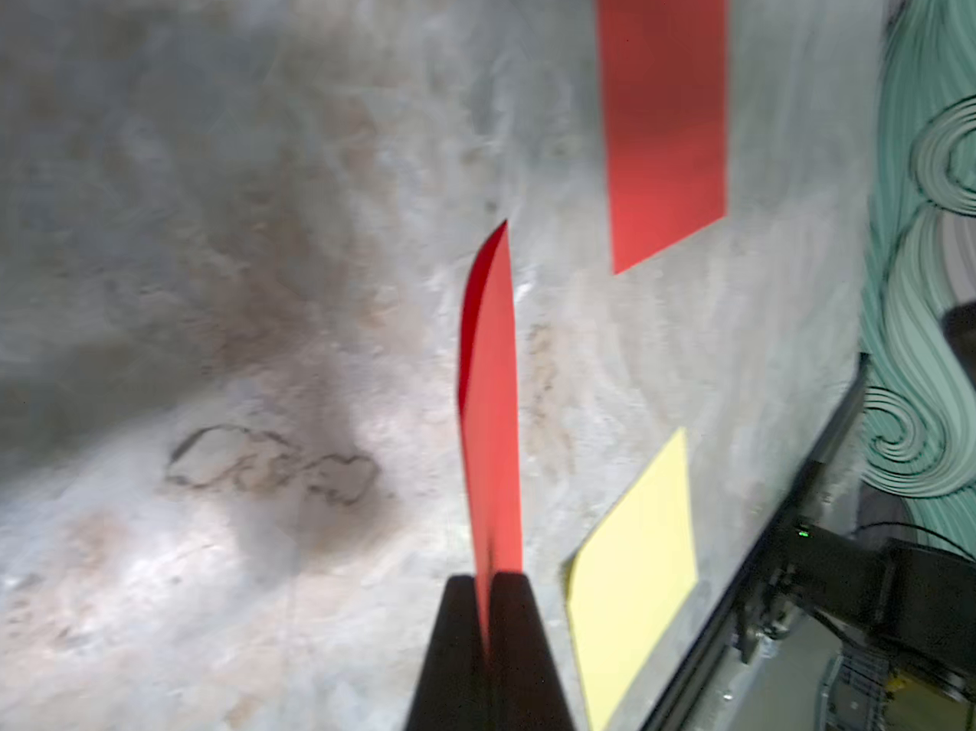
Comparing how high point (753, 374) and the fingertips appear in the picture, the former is higher.
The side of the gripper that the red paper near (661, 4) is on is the right.
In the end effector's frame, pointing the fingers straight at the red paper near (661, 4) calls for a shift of 8 cm right and 10 cm up.
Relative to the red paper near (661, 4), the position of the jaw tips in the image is lower.
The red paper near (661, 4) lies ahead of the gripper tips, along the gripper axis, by 20 cm.
